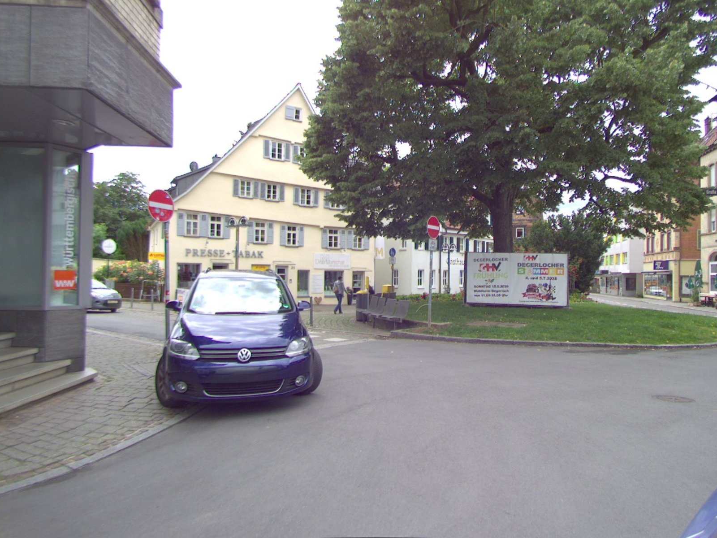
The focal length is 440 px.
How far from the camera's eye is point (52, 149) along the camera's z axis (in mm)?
6146

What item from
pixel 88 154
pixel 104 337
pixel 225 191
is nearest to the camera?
pixel 88 154

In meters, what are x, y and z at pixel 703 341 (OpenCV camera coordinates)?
(7.46, 1.52, 9.32)

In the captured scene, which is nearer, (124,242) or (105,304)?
(105,304)

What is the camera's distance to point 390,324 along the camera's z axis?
45.0 feet

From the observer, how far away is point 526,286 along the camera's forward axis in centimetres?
1528

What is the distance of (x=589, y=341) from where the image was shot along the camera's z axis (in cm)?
944

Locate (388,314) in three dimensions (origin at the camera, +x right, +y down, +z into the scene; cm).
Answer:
(86, 126, 1267)

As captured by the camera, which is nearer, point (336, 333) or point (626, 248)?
point (336, 333)

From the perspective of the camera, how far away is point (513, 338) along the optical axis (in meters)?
9.99

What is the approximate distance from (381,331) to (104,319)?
972 cm

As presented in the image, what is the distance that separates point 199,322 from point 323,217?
942 inches

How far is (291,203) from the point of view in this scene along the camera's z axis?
27766 millimetres

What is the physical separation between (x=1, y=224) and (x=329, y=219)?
23102 mm

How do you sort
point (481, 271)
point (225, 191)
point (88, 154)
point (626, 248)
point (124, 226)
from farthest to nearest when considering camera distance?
point (626, 248)
point (124, 226)
point (225, 191)
point (481, 271)
point (88, 154)

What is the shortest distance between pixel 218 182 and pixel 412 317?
1699cm

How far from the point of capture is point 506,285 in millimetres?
15436

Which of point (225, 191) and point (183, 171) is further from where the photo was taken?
point (183, 171)

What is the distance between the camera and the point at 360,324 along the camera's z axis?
1445cm

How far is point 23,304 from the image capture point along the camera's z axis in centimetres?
609

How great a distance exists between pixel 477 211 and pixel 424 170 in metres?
7.88

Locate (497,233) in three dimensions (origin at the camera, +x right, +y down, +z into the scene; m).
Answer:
(5.20, -1.27, 16.42)

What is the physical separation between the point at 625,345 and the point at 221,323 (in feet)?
27.5
